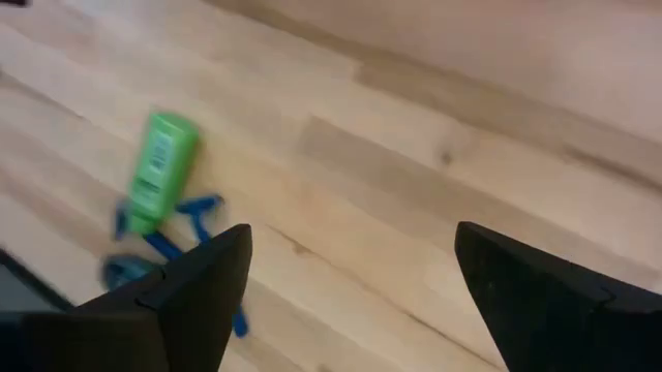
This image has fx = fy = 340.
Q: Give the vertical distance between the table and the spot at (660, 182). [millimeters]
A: 0 mm
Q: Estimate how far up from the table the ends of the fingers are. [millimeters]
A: 113 mm
